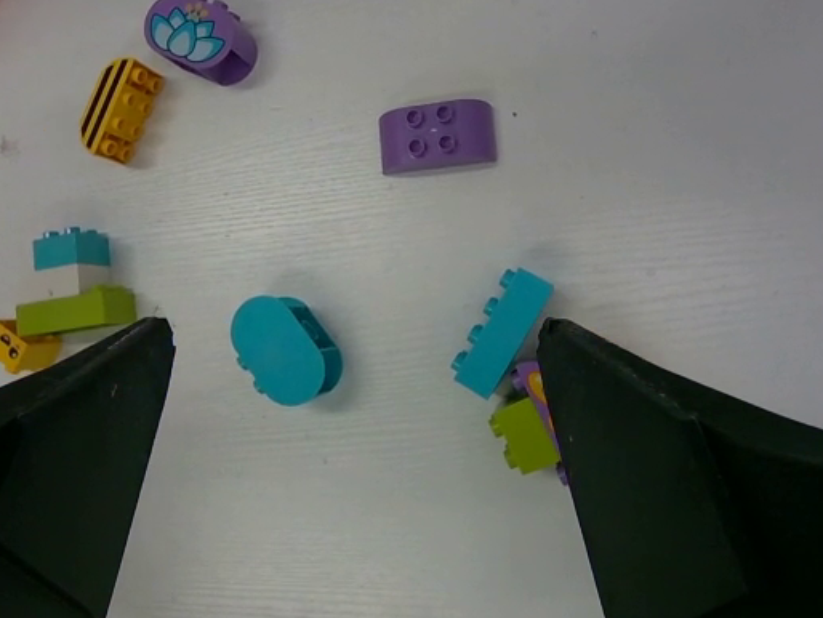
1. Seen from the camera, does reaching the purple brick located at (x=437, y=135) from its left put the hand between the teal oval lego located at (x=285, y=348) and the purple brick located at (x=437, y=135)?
yes
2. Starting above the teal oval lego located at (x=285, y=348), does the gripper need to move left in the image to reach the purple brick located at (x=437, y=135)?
no
